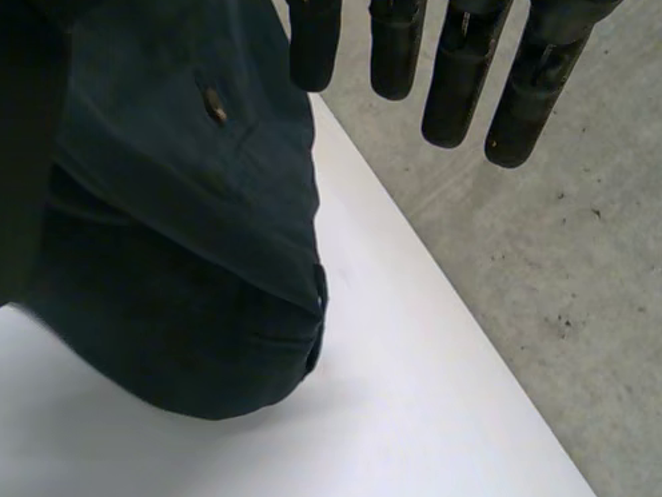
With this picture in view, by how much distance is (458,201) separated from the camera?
642 millimetres

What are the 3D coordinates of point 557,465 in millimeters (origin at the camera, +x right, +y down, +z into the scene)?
(210, 202, 494)

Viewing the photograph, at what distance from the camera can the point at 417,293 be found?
1.679ft

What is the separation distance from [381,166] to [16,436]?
0.599m

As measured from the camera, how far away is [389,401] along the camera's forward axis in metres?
0.328

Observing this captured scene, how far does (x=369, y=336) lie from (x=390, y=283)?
0.109 m

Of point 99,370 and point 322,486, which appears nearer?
point 99,370

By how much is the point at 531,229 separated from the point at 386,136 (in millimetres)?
225

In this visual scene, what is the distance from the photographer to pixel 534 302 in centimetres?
58.1

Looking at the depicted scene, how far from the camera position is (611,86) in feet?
1.850

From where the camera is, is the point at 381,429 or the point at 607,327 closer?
the point at 381,429

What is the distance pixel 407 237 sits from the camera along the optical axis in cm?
62.5

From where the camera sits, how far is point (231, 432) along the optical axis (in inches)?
8.46

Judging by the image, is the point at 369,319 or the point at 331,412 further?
the point at 369,319

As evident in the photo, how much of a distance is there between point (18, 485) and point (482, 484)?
295 mm

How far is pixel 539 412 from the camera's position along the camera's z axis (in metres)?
0.562

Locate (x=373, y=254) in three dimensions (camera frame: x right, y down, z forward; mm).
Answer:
(38, 6, 486)

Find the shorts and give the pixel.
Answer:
(196,243)
